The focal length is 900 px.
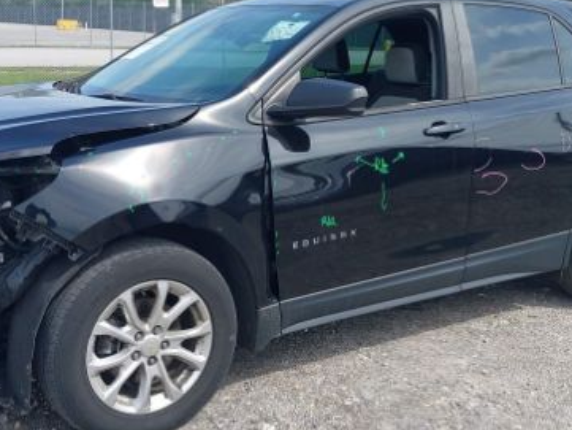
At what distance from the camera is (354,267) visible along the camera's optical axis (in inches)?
165

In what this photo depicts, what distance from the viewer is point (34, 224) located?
3.35m

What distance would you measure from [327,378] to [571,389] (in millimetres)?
1171

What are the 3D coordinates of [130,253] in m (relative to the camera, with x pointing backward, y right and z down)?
(-3.52, -0.61, 0.15)

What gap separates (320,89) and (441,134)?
845 mm

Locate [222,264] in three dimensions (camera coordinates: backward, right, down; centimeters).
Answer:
(-388, -27, 21)

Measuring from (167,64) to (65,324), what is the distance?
5.46 ft

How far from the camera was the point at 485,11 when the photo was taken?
4798mm

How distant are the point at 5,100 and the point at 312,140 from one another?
1.40 meters

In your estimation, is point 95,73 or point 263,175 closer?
point 263,175

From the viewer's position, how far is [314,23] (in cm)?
421

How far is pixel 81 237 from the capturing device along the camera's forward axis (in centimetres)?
339

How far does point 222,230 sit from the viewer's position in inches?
147

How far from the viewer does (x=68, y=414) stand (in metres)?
3.49

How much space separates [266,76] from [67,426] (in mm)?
1719

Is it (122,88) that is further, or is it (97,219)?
(122,88)

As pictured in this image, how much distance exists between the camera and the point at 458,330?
16.5 ft

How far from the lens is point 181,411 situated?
3.75m

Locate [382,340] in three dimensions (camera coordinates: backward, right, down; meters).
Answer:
(-4.84, 0.52, 0.67)

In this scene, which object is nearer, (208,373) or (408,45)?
(208,373)

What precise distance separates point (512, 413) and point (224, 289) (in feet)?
4.70
